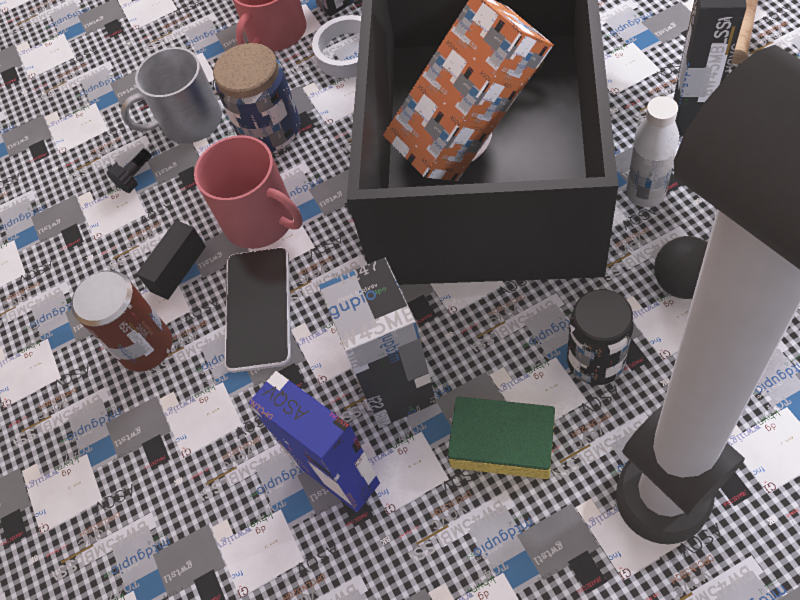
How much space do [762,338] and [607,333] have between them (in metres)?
0.359

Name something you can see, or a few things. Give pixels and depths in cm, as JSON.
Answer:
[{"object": "box", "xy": [380, 341], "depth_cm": 74.3}, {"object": "phone", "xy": [257, 310], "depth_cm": 97.8}]

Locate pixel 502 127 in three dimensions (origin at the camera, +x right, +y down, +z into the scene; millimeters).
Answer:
(128, -216, 1066)

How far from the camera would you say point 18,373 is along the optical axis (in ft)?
3.249

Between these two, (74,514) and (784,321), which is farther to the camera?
(74,514)

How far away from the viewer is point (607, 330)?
31.45 inches

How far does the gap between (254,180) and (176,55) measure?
20.3cm

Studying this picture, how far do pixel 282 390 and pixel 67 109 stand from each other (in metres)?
0.667

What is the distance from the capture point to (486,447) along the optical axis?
2.737ft

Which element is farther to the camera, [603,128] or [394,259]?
[394,259]

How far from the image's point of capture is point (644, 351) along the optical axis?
0.899 m

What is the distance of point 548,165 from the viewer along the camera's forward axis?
1.028 m

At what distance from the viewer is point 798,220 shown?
0.320 m

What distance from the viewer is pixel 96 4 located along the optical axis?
128.9cm

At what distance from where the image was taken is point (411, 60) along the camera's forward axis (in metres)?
1.142

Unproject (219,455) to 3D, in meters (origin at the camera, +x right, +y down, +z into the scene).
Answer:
(-0.192, 0.165, 0.907)

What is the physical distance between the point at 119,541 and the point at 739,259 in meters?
0.713

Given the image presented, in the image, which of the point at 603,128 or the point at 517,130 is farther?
the point at 517,130
